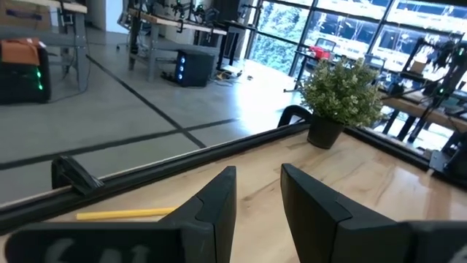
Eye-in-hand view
The side-to-side move that centers the gripper on the yellow pencil is fourteen centimetres left.
Moving straight along its axis, the tool tip reaches the level of the yellow pencil after thirteen centimetres.
For the arm to point straight at the yellow pencil, its up/down shift in the gripper's own frame is thirteen centimetres down.
